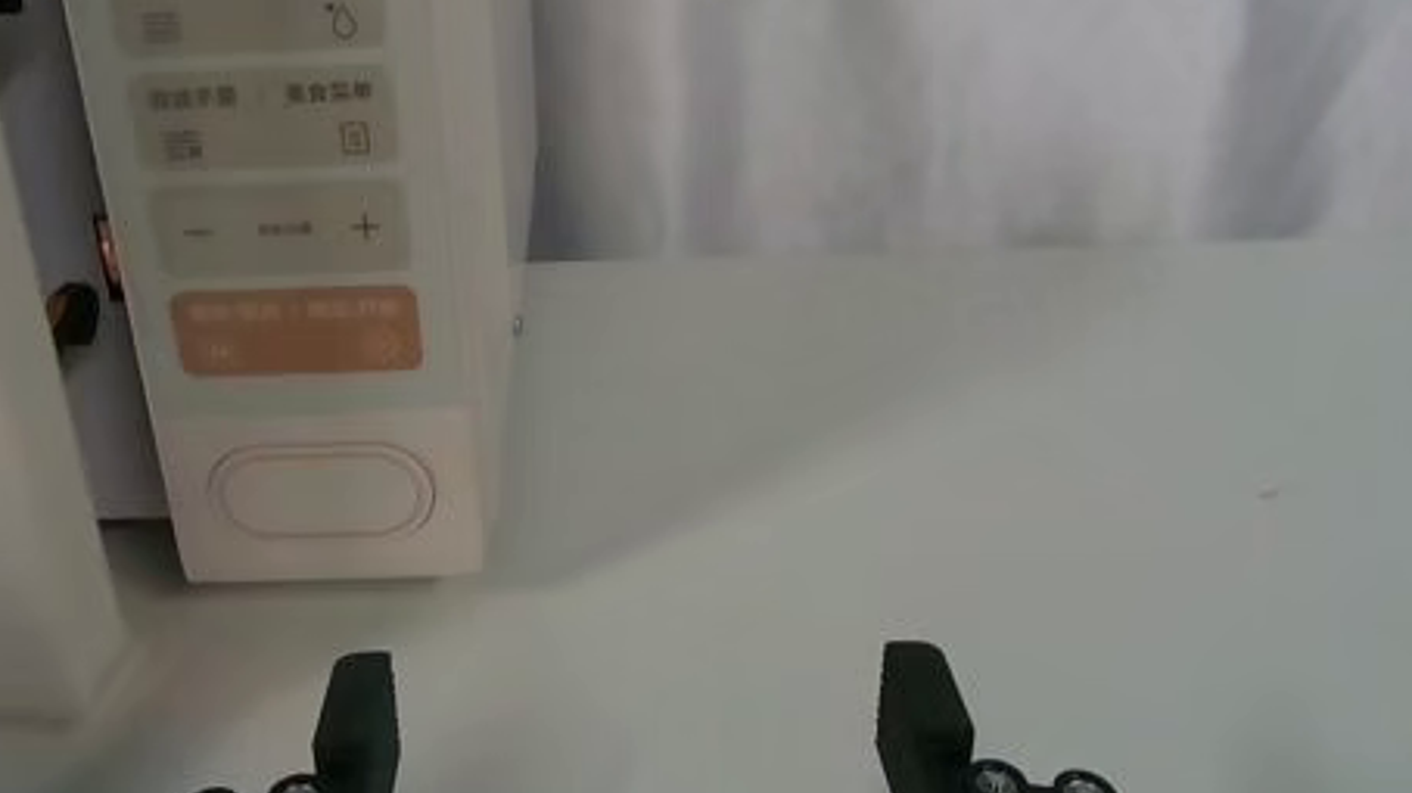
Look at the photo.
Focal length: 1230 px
(1) Guess how far the wide cream button is from the lens.
Solution: Around 310 mm
(2) How much length does the wide cream button have?
Solution: Around 57 mm
